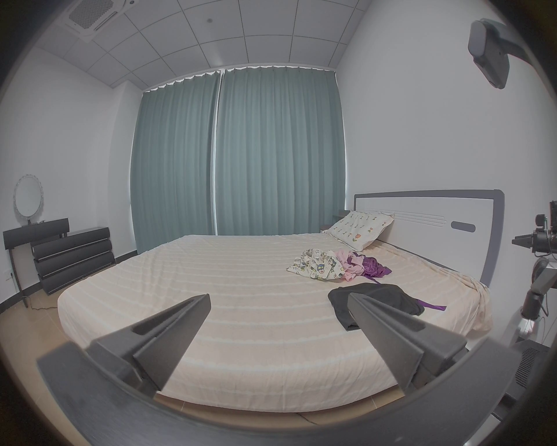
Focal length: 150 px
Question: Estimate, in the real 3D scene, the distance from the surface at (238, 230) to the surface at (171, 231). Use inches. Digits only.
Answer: 41.0

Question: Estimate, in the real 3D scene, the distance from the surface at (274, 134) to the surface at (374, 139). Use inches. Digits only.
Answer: 48.1

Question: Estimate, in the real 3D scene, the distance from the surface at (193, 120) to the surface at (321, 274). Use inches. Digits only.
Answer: 97.0

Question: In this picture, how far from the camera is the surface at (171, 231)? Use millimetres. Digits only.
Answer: 1935

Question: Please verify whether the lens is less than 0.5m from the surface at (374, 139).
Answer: no

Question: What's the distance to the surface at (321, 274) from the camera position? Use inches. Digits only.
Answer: 26.0

